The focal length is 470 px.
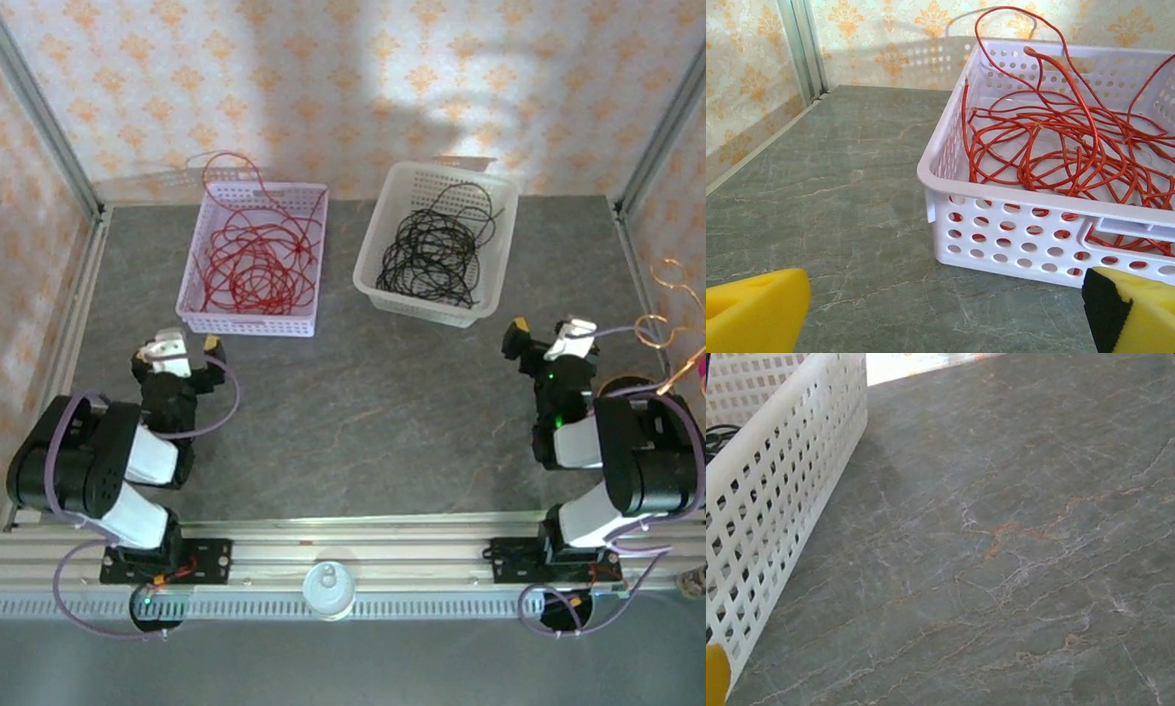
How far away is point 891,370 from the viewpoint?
1.548ft

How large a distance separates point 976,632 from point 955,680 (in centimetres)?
2.5

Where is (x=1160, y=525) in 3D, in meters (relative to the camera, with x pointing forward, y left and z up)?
(0.247, -0.118, 0.002)

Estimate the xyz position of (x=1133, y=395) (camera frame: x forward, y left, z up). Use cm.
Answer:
(35.3, -15.1, 10.4)

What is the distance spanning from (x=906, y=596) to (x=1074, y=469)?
138 mm

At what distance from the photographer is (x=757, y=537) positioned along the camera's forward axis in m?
0.217

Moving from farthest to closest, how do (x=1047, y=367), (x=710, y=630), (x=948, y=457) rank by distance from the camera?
(x=1047, y=367), (x=948, y=457), (x=710, y=630)

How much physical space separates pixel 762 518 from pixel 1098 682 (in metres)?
0.162

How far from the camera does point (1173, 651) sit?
193 millimetres

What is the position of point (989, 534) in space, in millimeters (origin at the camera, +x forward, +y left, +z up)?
(271, -28, -2)

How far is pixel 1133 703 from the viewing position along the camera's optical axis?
18.2cm

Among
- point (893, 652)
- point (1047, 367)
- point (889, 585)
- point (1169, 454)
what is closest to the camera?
point (893, 652)

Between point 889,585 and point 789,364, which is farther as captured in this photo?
point 789,364

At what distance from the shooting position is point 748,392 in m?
0.408

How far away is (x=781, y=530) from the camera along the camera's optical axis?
0.244 metres

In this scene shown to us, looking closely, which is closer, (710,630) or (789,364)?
(710,630)

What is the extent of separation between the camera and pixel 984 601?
0.770ft

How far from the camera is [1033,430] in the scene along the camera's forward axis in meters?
0.344

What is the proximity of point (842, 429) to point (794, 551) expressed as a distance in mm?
95

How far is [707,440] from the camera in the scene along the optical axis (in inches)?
16.09

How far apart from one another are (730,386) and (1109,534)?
0.340 m

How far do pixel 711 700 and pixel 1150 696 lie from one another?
0.157 metres

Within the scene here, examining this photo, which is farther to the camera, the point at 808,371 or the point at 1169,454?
the point at 1169,454
